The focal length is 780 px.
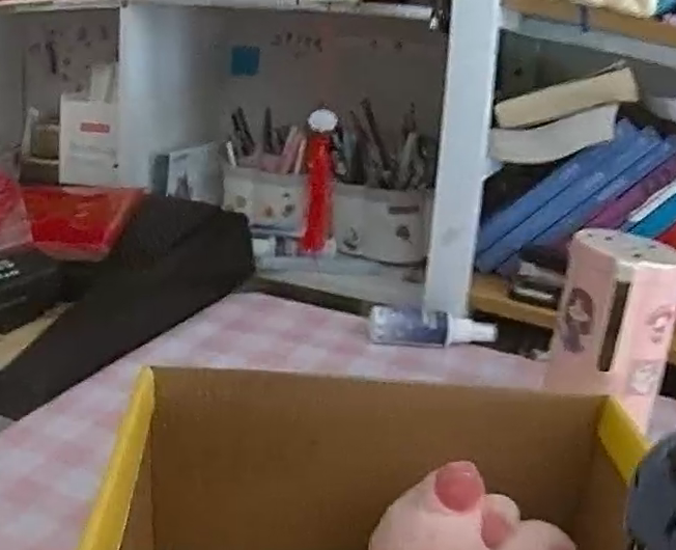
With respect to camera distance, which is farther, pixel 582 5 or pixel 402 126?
pixel 402 126

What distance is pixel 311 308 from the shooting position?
0.770 m

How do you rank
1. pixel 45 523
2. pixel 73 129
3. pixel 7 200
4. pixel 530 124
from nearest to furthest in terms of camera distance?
pixel 45 523 → pixel 530 124 → pixel 7 200 → pixel 73 129

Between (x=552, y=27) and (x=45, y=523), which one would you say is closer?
(x=45, y=523)

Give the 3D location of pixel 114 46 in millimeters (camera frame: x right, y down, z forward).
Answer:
(-331, -361, 1123)

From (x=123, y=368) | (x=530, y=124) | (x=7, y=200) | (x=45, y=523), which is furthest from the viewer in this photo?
(x=7, y=200)

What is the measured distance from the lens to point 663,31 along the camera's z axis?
2.002ft

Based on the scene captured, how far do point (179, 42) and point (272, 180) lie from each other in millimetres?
218

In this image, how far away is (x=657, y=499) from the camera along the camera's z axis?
0.596 feet

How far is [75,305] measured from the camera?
0.645 metres

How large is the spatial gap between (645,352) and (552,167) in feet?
1.052

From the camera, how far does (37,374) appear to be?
0.567 m

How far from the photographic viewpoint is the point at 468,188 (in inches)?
27.47

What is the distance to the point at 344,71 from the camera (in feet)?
3.314

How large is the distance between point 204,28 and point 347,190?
30.4 cm

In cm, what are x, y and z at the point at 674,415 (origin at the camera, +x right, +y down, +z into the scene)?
(29.7, 11.2, 62.6)

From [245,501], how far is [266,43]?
2.634 feet

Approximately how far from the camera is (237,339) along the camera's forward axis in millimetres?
683

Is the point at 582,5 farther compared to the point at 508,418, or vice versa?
the point at 582,5

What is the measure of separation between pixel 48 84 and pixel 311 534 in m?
1.030

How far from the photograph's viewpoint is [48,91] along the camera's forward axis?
119.3 cm

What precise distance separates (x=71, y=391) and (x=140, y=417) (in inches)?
10.17

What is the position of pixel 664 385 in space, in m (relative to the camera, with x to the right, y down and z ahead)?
(0.320, 0.096, 0.705)
